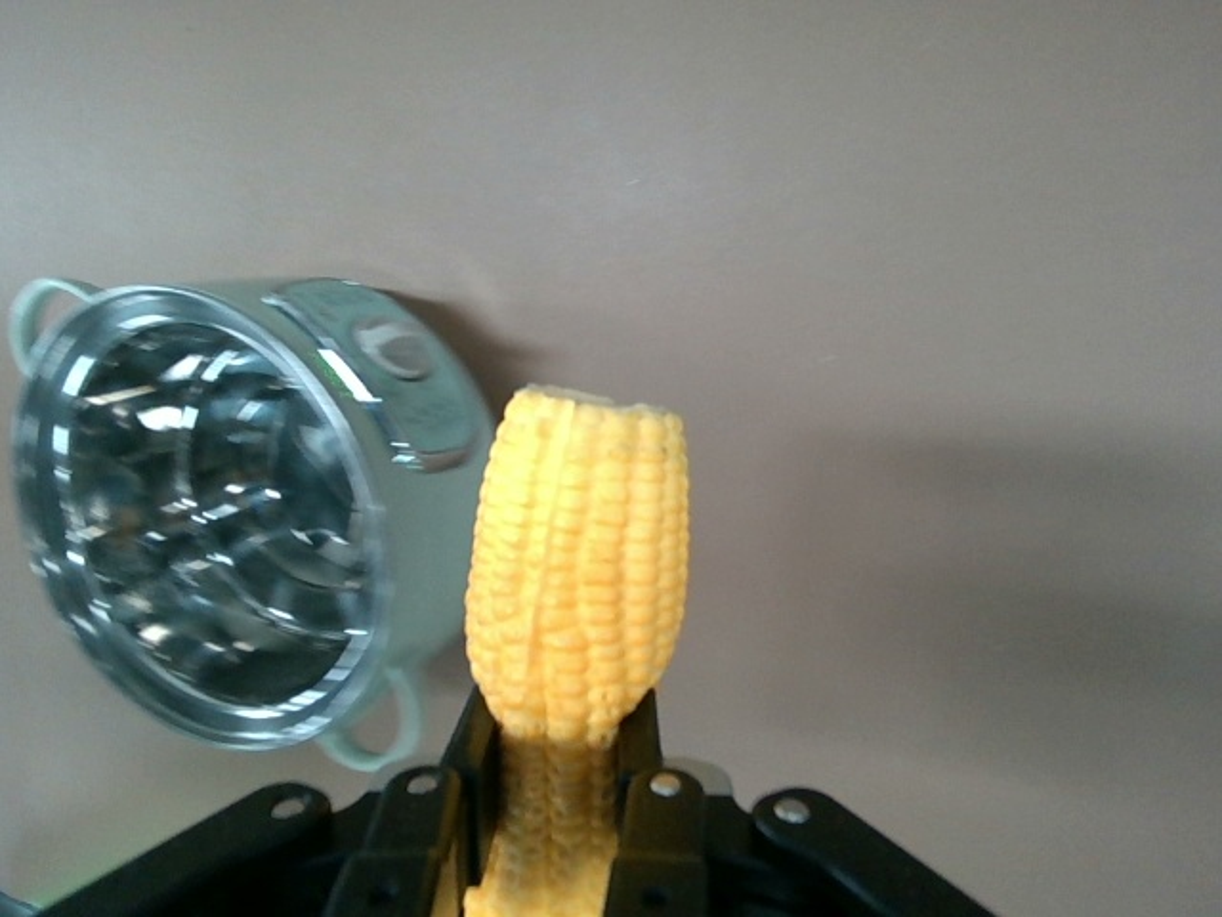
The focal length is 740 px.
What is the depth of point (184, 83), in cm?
46.6
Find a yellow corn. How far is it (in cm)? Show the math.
Pixel: (579, 554)
Opposite edges: (468, 647), (661, 671)
Apparent size = √((661 - 468)² + (671 - 647)²) = 194 px
Real size ≈ 3.7 cm
Depth = focal length × real size / apparent size = 740 × 3.7 / 194 = 14.1 cm
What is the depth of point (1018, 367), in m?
0.35
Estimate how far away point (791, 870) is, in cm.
10.1
